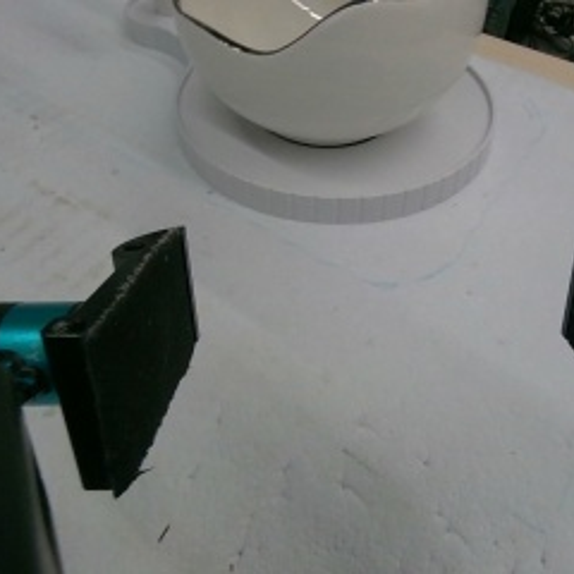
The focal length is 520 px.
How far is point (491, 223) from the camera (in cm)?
23.8
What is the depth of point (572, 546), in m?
0.152
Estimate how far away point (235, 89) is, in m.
0.210
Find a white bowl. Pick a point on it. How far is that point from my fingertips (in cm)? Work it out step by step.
Where the fingertips would meet: pixel (380, 316), depth ≈ 11.2 cm
White bowl: pixel (326, 68), depth ≈ 18.5 cm
Ahead = object depth − fingertip depth = 18.5 − 11.2 = 7.3 cm
Right of the fingertips ≈ -1.3 cm
Down from the fingertips ≈ -8.5 cm
Distance = √(ahead² + right² + down²) = √(7.3² + (-1.3)² + (-8.5)²) = 11.3 cm
